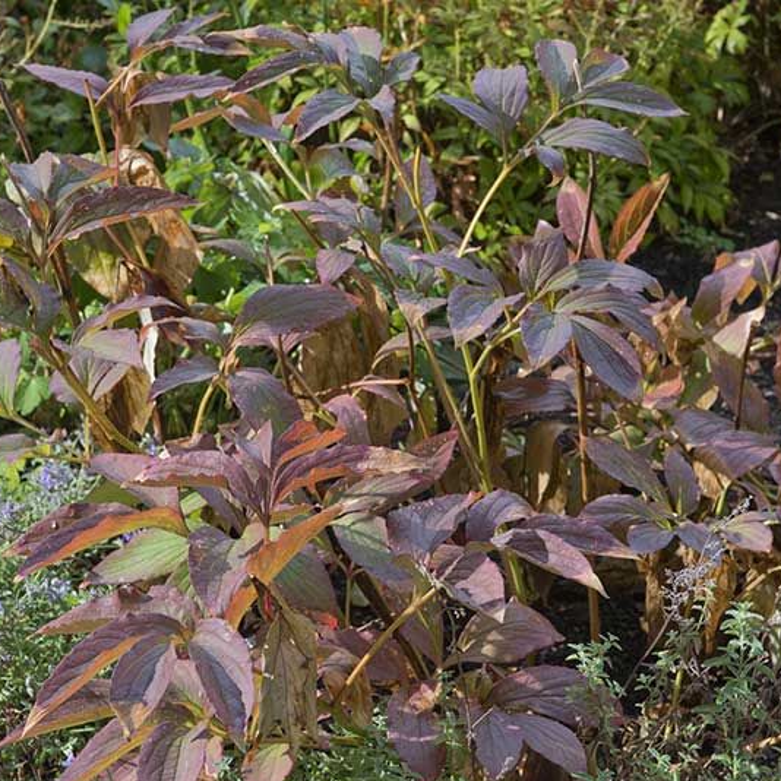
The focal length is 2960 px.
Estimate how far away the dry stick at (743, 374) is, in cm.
277.1
